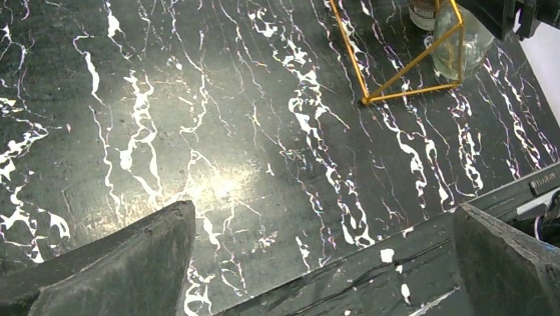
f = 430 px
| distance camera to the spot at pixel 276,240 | 50.8 centimetres |
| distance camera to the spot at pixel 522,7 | 37.2 centimetres |
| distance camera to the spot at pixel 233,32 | 57.4 centimetres |
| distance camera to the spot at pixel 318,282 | 51.3 centimetres |
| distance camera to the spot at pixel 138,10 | 53.6 centimetres |
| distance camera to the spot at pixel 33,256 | 42.2 centimetres |
